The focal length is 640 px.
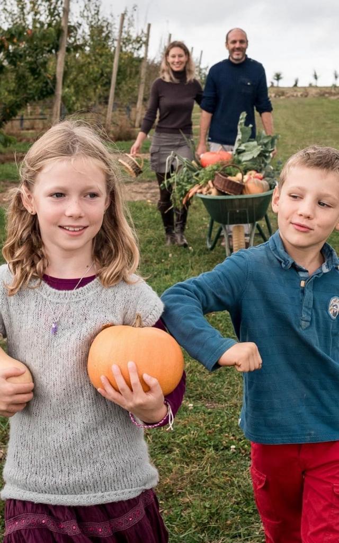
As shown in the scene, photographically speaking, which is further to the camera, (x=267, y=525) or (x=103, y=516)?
(x=267, y=525)

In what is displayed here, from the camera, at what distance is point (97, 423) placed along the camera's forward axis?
71.7 inches

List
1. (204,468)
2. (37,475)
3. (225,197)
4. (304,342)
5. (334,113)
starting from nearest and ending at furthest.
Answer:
(37,475) → (304,342) → (204,468) → (225,197) → (334,113)

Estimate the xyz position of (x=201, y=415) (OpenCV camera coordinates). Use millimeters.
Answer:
(181, 816, 3602)

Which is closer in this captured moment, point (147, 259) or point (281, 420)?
point (281, 420)

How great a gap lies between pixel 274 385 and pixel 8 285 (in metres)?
0.93

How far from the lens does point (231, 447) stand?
10.8 ft

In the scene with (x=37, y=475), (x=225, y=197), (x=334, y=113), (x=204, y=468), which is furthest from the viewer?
(x=334, y=113)

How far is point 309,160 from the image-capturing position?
2.13 m

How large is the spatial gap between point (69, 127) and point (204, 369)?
8.19 feet

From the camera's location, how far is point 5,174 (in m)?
11.3

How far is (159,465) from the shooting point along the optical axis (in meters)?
3.15

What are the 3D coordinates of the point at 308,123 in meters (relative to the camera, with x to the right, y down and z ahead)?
(5.22, -5.56, 24.02)

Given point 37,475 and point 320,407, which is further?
point 320,407

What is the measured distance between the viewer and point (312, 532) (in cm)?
205

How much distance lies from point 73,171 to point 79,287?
1.11ft

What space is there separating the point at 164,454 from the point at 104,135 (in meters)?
1.78

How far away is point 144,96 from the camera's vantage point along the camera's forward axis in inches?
1027

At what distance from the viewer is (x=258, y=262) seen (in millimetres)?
2158

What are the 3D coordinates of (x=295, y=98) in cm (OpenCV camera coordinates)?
(849, -1162, 4278)

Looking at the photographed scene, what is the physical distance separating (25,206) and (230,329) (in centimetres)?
315

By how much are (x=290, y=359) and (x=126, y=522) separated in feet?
2.47

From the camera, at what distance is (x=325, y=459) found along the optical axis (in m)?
2.12
